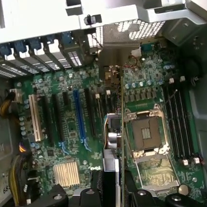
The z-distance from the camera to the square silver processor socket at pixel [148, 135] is fourteen inches.
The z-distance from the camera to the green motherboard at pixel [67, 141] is fourteen inches.
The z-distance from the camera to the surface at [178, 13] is nine inches.
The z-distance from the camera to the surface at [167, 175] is fourteen inches.
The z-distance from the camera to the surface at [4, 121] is thirteen inches.
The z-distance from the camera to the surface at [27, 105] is fourteen inches.
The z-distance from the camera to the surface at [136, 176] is fourteen inches.
